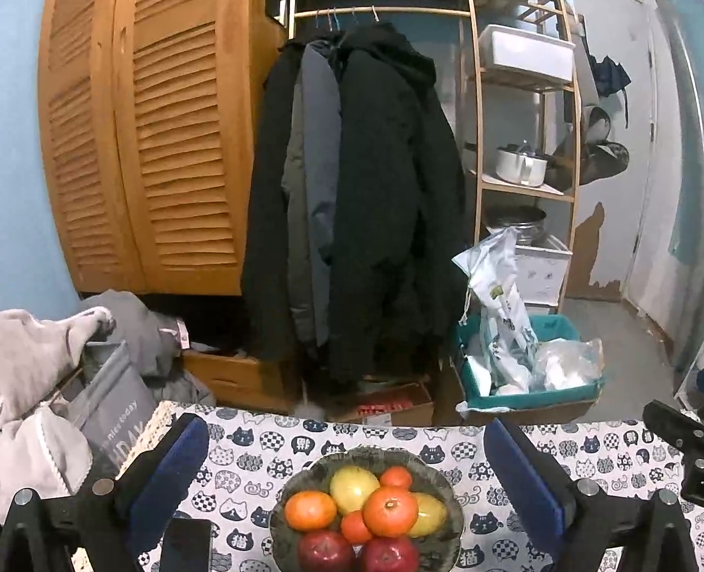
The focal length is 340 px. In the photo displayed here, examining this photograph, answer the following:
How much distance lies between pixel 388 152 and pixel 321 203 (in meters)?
0.155

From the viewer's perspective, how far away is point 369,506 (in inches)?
12.23

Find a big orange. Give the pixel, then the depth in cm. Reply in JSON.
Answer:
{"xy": [390, 512], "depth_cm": 29.5}

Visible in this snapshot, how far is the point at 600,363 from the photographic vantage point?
0.566 meters

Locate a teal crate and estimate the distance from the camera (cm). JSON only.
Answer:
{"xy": [526, 387], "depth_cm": 63.4}

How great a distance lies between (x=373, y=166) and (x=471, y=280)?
0.276 m

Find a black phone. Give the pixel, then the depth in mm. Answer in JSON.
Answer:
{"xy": [185, 566], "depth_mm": 276}

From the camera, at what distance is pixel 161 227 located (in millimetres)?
737

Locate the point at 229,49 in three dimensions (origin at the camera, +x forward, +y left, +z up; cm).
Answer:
(52.9, 24.5, 49.8)

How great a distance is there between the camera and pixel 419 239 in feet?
2.181

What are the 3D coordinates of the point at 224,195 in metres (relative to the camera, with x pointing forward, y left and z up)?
(0.685, 0.281, 0.205)

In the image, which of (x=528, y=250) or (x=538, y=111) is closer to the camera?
(x=528, y=250)

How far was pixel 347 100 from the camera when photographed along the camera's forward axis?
0.554 metres

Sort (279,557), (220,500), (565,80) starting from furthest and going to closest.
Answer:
(565,80) > (220,500) > (279,557)

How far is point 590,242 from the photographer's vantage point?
1.505 meters

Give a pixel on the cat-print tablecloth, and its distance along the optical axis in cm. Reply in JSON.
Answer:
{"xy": [249, 463], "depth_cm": 45.1}

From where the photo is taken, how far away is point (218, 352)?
37.10 inches

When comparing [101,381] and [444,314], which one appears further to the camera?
[444,314]

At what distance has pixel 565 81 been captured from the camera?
1.940 feet

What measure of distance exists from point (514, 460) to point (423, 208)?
60.1 cm

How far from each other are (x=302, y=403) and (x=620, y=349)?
1.497m
